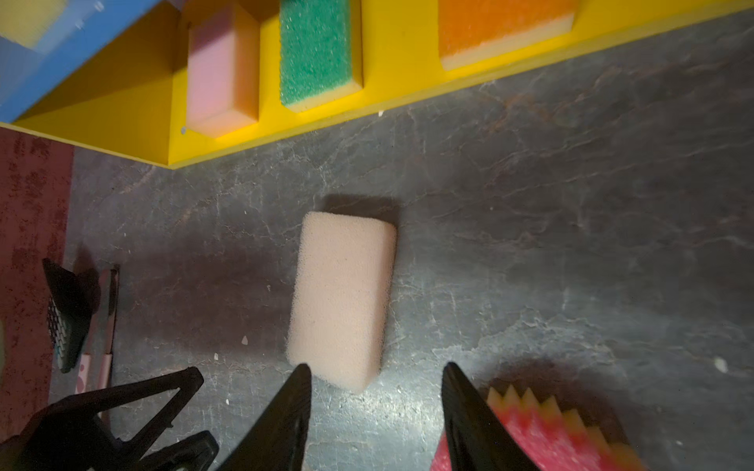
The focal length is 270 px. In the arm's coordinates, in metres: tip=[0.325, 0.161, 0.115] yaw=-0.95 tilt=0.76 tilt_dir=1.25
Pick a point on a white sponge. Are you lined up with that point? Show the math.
White sponge: pixel (346, 252)
Spot straight below the gripper: (440, 324)
Error right in the picture ≈ -0.056 m
Error up in the picture ≈ 0.046 m
Picture right, in the arm's axes = (cos(yaw), sin(yaw)) = (cos(-0.95), sin(-0.95)) = (0.582, -0.813)
Picture up, in the arm's axes = (-sin(yaw), cos(yaw)) = (0.813, 0.582)
Move = error right · picture right + error up · picture up = -0.056 · (0.582, -0.813) + 0.046 · (0.813, 0.582) = (0.005, 0.072) m
New position = tip + move = (0.325, 0.161) + (0.005, 0.072) = (0.330, 0.233) m
Distance to move = √(0.005² + 0.072²) = 0.072 m
Lined up (within 0.02 m)? 0.072 ≥ 0.02, so no
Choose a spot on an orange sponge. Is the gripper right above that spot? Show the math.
Orange sponge: pixel (485, 28)
Spot straight below the gripper: (440, 324)
Error right in the picture ≈ 0.041 m
Error up in the picture ≈ 0.165 m
Picture right, in the arm's axes = (cos(yaw), sin(yaw)) = (cos(-0.95), sin(-0.95)) = (0.582, -0.813)
Picture up, in the arm's axes = (-sin(yaw), cos(yaw)) = (0.813, 0.582)
Move = error right · picture right + error up · picture up = 0.041 · (0.582, -0.813) + 0.165 · (0.813, 0.582) = (0.158, 0.063) m
New position = tip + move = (0.325, 0.161) + (0.158, 0.063) = (0.483, 0.224) m
Distance to move = √(0.158² + 0.063²) = 0.170 m
Lined up (within 0.02 m)? 0.170 ≥ 0.02, so no
